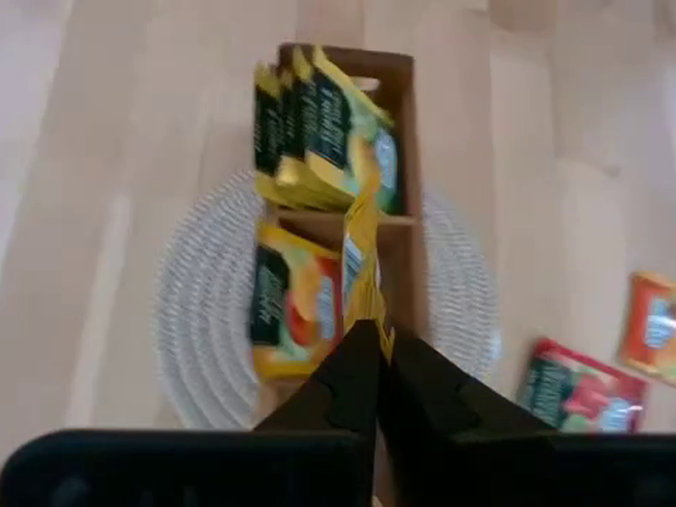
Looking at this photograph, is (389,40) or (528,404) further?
(389,40)

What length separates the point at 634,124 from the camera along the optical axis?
1.099ft

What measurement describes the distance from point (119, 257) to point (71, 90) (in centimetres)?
11.2

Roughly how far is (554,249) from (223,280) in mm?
209

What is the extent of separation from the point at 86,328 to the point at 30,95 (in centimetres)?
14.9

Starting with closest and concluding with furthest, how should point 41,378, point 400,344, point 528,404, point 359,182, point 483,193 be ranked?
point 400,344 → point 359,182 → point 41,378 → point 528,404 → point 483,193

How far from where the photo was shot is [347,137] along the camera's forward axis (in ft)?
0.67

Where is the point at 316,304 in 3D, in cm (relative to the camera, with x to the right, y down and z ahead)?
(-1.0, 2.5, 21.9)

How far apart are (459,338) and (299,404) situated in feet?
0.70

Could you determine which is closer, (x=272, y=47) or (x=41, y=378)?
(x=41, y=378)

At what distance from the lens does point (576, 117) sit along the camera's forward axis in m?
0.33

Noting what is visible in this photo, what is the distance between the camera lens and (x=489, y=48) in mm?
335

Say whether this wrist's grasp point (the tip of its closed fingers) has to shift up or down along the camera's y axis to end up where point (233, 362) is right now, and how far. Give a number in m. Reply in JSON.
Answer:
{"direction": "down", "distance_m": 0.038}

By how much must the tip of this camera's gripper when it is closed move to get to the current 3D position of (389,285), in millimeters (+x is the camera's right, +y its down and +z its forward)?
(18, -3, 135)

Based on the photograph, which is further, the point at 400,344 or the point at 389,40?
the point at 389,40

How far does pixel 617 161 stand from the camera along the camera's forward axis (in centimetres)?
32.3

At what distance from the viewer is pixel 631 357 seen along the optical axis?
0.28 meters

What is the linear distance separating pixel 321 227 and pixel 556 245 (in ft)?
0.55

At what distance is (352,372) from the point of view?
7.5 cm

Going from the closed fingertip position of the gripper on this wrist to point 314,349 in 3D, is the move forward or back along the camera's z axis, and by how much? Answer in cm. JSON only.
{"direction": "forward", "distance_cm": 10.4}

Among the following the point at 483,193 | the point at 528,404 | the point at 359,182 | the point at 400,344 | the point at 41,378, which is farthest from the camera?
the point at 483,193

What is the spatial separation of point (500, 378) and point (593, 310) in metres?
0.08

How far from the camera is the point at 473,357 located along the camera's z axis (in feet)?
0.86

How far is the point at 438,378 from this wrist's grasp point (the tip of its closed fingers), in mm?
37

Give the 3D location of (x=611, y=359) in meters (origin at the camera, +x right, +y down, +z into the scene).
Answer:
(0.170, 0.066, 0.280)

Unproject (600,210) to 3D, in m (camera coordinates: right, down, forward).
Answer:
(0.179, -0.029, 0.310)

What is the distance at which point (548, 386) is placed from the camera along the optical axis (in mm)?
266
